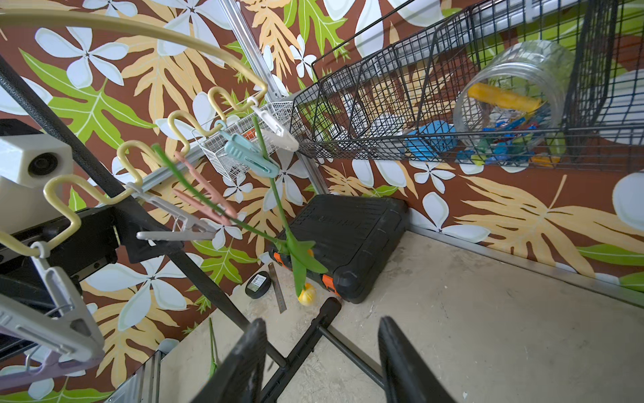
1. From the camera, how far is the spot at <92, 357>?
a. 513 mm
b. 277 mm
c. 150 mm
c
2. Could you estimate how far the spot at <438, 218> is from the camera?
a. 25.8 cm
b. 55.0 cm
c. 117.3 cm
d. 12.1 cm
b
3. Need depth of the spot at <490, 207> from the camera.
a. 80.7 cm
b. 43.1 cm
b
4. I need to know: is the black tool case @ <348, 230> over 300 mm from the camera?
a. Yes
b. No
a
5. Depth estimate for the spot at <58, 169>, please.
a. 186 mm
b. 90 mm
a
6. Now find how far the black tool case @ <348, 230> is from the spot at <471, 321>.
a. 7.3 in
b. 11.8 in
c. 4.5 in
b
